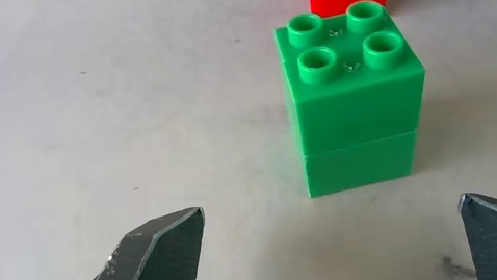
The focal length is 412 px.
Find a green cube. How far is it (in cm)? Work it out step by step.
Position in the image: (353, 112)
Opposite edges: (286, 89), (417, 59)
Span in pixels = sqrt((417 - 286)^2 + (89 - 59)^2) = 134 px
Actual span ≈ 3.4 cm
Distance = focal length * actual span / span in pixels = 412 * 3.4 / 134 = 10.5 cm
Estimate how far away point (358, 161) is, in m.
0.120
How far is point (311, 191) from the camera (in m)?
0.127
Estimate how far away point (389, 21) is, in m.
0.116
